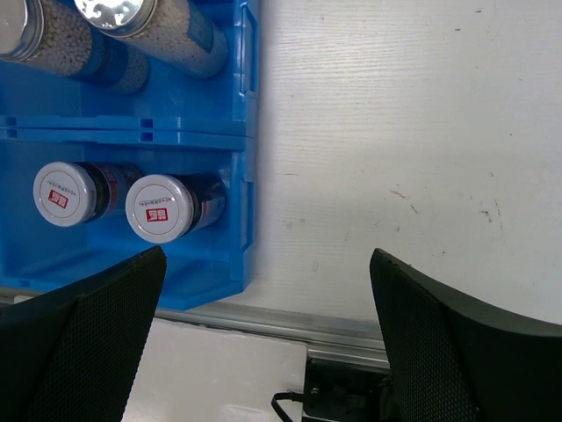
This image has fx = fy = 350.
> From where the camera stands, is the spot at pixel (223, 302) or the spot at pixel (156, 119) closer?
The spot at pixel (156, 119) is nearer the lens.
> Estimate the distance from the camera to the spot at pixel (438, 310). I need it in cm.
The depth is 8.3 centimeters.
> Does the gap between the lens and the spot at pixel (239, 371) exceed 21 centimeters? Write 1 for yes and 0 for no.
1
> camera distance: the spot at pixel (284, 156) less than the spot at pixel (121, 127)? Write 1 for yes and 0 for no.
0
> What depth would a depth sensor at the camera report for the spot at pixel (243, 207)? I need it in cm.
Roughly 33.4 centimeters from the viewpoint.
> If I drew a straight line from the spot at pixel (156, 119) to the spot at pixel (243, 207), how long would it be? I need it in cm.
Close to 11.2 centimeters.
